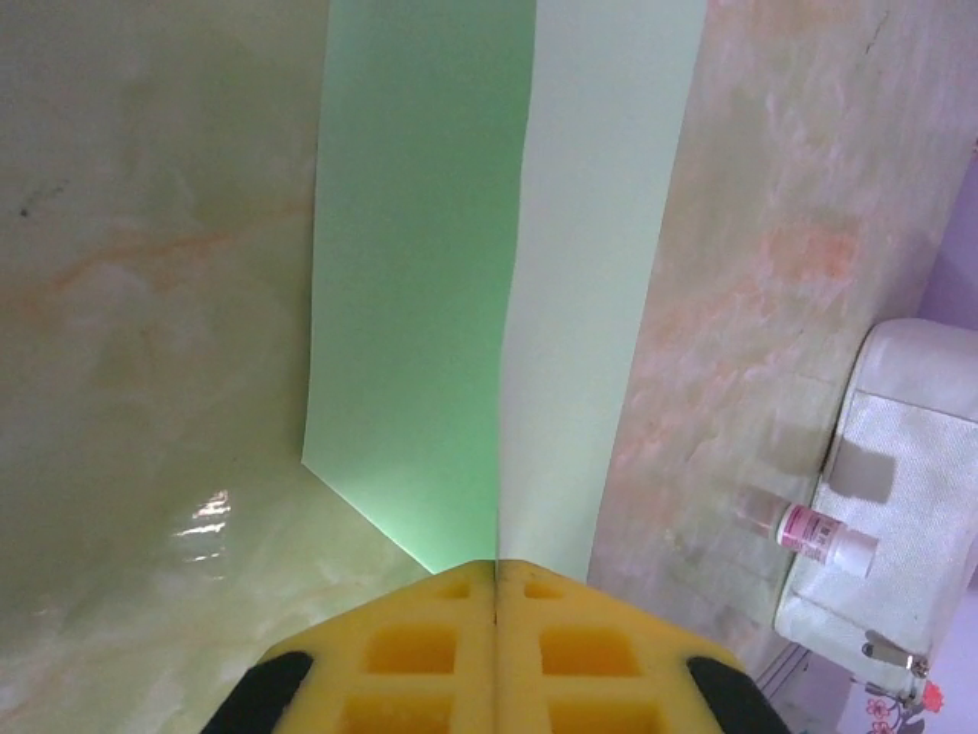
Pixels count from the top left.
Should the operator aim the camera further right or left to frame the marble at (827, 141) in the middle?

Right.

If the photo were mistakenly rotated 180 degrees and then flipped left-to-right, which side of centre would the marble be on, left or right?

Right.

